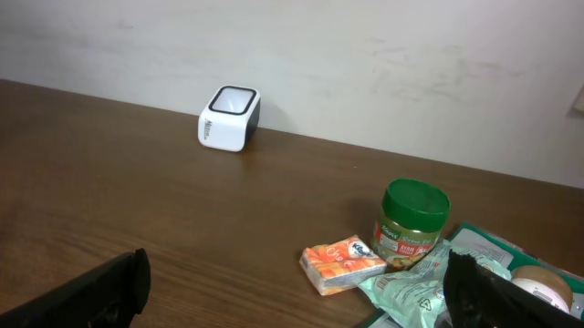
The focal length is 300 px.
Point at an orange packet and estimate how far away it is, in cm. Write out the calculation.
Position in the image: (339, 263)
Edges: (306, 274), (375, 254)
Apparent size = sqrt((375 - 306)^2 + (274 - 254)^2) = 72 px
Real size: about 7.5 cm
Distance from the camera = focal length * real size / apparent size = 300 * 7.5 / 72 = 31.2 cm
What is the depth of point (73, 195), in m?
0.39
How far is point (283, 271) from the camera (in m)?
0.31
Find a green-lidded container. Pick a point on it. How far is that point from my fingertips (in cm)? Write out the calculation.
Where the fingertips would meet: pixel (288, 272), depth: about 9.5 cm
Green-lidded container: pixel (414, 204), depth: about 29.6 cm
Ahead = object depth - fingertip depth = 29.6 - 9.5 = 20.1 cm
Right of the fingertips: about 12.6 cm
Down from the fingertips: about 0.6 cm
Distance = sqrt(ahead^2 + right^2 + down^2) = sqrt(20.1^2 + 12.6^2 + 0.6^2) = 23.7 cm
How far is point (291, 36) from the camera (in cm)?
55.1
